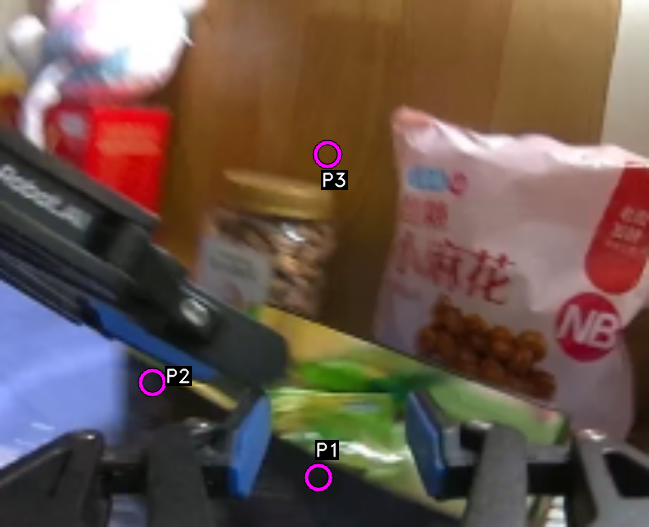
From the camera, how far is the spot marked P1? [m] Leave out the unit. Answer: 0.178
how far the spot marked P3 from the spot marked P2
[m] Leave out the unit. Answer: 0.285
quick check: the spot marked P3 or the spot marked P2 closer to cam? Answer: spot marked P2
